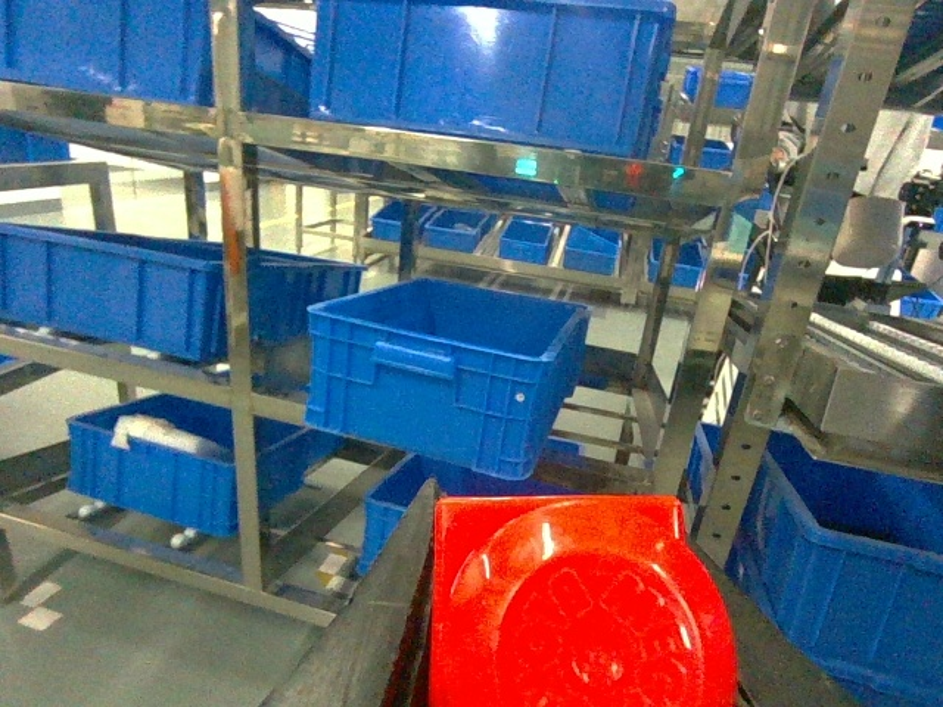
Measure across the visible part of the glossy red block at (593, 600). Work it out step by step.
True span ≈ 3.3 cm
Opposite edges: (433, 600), (724, 600)
Span in the image = 724 - 433 = 291 px
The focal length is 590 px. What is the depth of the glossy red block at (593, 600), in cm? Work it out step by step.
Depth = focal length × true span / span in the image = 590 × 3.3 / 291 = 6.7 cm
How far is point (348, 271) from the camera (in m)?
1.553
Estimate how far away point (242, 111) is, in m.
0.779
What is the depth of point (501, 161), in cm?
70.0
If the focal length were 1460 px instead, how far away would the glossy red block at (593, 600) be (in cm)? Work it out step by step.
Depth = focal length × true span / span in the image = 1460 × 3.3 / 291 = 16.6 cm
